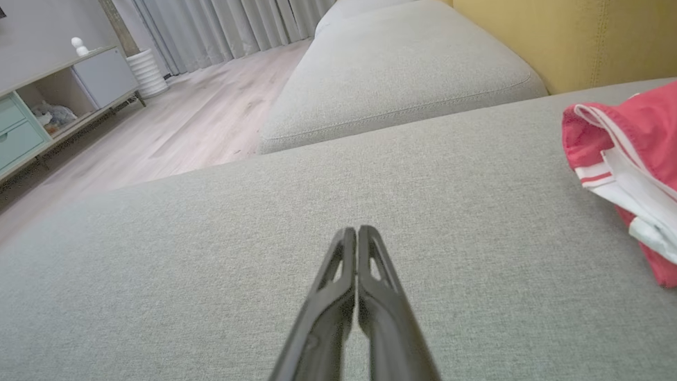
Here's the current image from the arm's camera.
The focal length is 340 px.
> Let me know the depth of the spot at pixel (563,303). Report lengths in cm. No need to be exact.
About 19 centimeters.
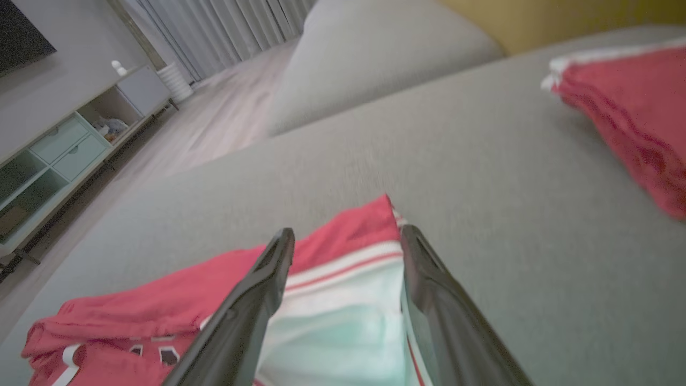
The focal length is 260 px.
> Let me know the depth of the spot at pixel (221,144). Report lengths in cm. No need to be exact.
About 162 centimeters.
